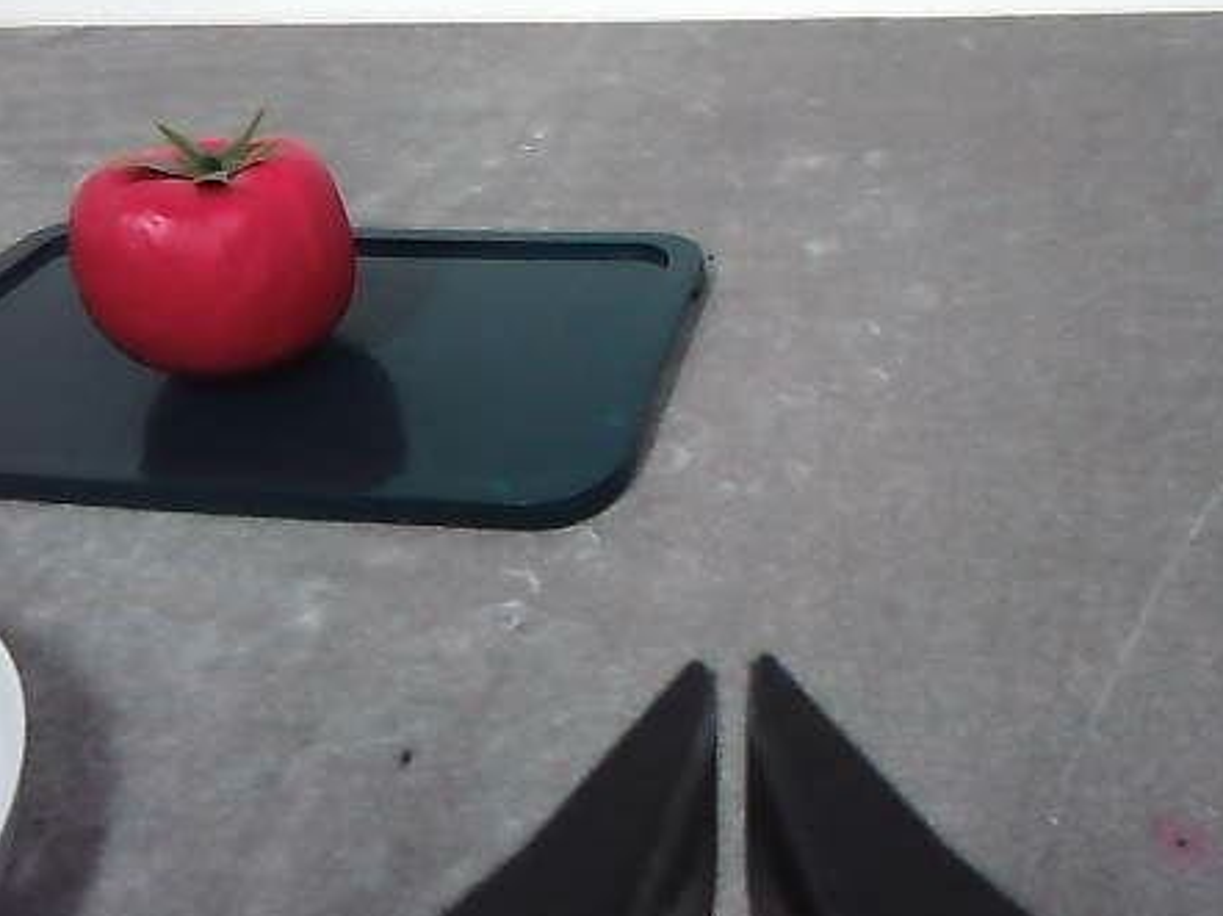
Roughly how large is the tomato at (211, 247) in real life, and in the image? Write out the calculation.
Physical size ≈ 7.1 cm
Opposite edges: (199, 143), (226, 374)
Size in pixels = √((226 - 199)² + (374 - 143)²) = 233 px
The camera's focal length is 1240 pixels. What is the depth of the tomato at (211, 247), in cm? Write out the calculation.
Depth = focal length · physical size / size in pixels = 1240 · 7.1 / 233 = 37.8 cm
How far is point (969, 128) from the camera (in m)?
0.547
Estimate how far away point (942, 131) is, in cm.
54.5
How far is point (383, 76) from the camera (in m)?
0.653
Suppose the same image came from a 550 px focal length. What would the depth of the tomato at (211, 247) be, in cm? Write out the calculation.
Depth = focal length · physical size / size in pixels = 550 · 7.1 / 233 = 16.8 cm
